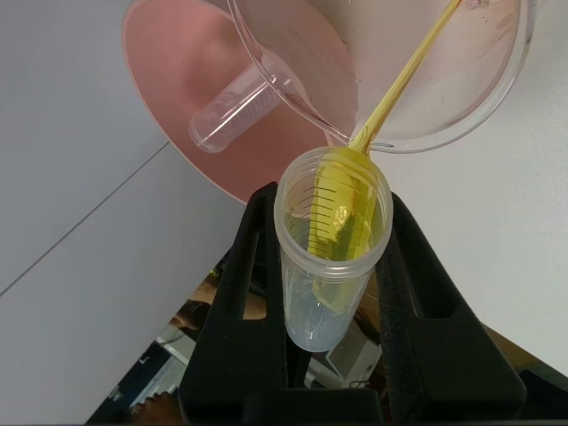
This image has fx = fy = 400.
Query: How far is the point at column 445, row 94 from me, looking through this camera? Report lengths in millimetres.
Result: Roughly 219 millimetres from the viewpoint.
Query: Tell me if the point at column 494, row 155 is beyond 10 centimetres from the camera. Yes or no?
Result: yes
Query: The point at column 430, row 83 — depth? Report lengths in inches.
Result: Somewhere near 8.7 inches.
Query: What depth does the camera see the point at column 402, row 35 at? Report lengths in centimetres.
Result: Around 21.0 centimetres.
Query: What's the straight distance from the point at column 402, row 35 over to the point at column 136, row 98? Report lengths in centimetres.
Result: Estimated: 24.7 centimetres.
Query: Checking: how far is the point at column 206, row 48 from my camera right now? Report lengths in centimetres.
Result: About 26.1 centimetres.
